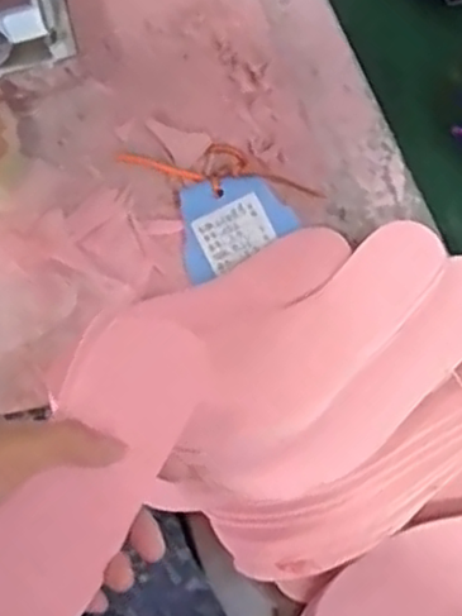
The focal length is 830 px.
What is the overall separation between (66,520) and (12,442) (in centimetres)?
5.1

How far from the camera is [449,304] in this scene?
1.770 ft

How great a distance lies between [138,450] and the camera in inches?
17.60

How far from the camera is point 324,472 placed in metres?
0.519

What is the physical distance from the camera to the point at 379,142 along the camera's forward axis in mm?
648

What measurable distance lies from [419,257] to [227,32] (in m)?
0.249

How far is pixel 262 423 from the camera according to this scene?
50.2 centimetres

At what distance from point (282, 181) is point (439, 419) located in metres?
0.207

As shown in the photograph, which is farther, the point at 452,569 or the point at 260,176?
the point at 260,176

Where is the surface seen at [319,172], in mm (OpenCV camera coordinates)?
(68, -105, 632)

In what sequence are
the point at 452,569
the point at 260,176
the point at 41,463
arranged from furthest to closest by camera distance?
the point at 260,176 > the point at 452,569 > the point at 41,463

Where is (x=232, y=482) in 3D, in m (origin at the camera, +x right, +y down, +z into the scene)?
(0.001, 0.098, 0.492)

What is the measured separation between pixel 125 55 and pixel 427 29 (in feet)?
0.857

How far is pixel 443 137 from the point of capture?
2.209 feet

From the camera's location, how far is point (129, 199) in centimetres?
62.0

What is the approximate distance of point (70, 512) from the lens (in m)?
0.428

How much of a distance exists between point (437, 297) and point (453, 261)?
0.029 meters

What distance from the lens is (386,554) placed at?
511 mm

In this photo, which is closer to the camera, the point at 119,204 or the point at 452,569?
the point at 452,569

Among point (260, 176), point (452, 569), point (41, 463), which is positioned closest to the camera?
point (41, 463)

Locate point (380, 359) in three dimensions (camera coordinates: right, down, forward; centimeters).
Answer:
(9.4, 3.1, 53.1)

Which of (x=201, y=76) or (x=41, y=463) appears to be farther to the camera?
(x=201, y=76)

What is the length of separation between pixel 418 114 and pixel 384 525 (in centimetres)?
34.0
